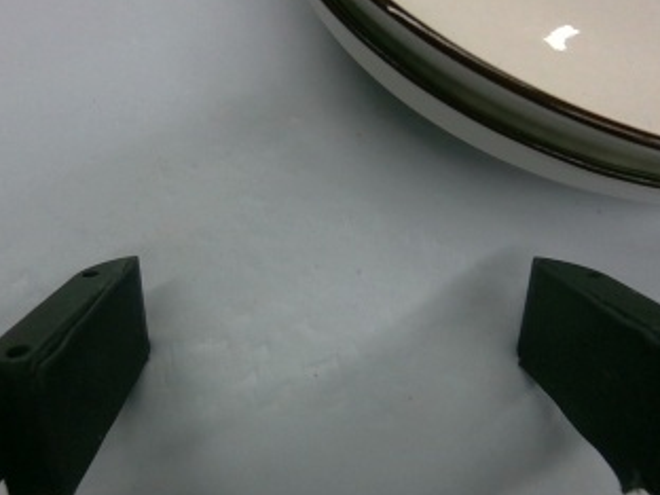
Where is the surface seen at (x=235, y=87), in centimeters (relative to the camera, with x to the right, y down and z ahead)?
(-2.5, -4.2, 12.0)

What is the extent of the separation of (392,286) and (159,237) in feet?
0.183

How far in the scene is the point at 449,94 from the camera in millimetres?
81

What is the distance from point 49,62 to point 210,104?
0.155 ft

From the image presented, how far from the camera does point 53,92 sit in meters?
0.117

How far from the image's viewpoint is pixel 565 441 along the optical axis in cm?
10.0

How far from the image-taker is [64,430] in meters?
0.060

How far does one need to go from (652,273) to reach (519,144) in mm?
57

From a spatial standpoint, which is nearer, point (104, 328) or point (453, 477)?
point (104, 328)

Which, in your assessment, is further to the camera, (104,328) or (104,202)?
(104,202)

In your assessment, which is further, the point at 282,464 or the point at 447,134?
the point at 447,134

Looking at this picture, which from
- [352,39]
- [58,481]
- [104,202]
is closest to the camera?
[58,481]

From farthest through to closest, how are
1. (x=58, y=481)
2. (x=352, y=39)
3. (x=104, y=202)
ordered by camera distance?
1. (x=104, y=202)
2. (x=352, y=39)
3. (x=58, y=481)

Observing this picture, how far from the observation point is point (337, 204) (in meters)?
0.112

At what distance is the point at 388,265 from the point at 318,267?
0.016 metres

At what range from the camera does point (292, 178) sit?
0.113 meters

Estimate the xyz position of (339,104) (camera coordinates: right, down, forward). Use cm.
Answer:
(0.2, -3.7, 12.0)

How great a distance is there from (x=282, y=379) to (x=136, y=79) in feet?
0.285

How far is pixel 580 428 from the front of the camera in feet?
0.247

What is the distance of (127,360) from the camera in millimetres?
79

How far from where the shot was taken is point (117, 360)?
7.5cm

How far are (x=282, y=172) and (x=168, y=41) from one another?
0.169 feet

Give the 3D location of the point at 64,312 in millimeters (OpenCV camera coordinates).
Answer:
(-39, 10, 65)
